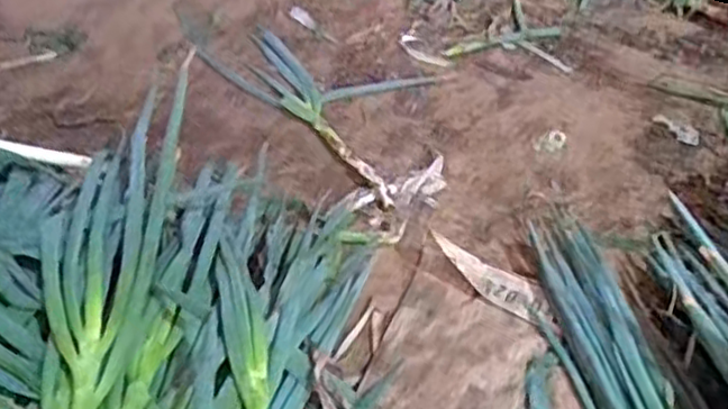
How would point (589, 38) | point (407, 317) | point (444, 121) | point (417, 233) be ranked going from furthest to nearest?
point (589, 38) > point (444, 121) > point (417, 233) > point (407, 317)

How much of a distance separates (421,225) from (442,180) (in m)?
0.155

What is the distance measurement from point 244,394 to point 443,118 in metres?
0.846

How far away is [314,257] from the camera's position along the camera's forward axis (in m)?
1.077

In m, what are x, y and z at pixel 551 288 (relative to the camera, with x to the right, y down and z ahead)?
(0.271, 0.121, 1.120)

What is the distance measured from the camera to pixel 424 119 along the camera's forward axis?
157.6 cm

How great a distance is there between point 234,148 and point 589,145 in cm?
68.1

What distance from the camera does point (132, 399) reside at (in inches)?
32.39

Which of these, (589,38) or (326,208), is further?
(589,38)

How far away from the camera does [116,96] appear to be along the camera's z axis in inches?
65.49

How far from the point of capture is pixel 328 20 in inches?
75.96

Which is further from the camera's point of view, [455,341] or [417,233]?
[417,233]

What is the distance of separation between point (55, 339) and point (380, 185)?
2.114 ft

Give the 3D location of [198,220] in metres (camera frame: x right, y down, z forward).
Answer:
(-0.225, 0.022, 1.052)

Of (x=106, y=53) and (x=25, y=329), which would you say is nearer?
(x=25, y=329)

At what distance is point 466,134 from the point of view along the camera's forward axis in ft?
5.021

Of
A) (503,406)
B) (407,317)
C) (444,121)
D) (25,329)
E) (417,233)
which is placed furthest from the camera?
(444,121)

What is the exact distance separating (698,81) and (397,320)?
964 millimetres

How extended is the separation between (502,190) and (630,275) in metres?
0.277

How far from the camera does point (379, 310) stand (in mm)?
1138

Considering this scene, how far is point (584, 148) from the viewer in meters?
1.482

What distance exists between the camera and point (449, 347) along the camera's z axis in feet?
3.551

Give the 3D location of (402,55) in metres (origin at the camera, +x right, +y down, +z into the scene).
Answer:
(0.089, -0.341, 1.773)
